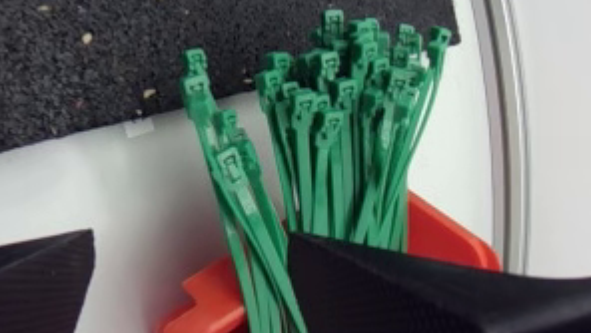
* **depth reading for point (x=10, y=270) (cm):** 6.4
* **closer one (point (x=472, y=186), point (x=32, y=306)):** point (x=32, y=306)
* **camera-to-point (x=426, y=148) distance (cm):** 38.2
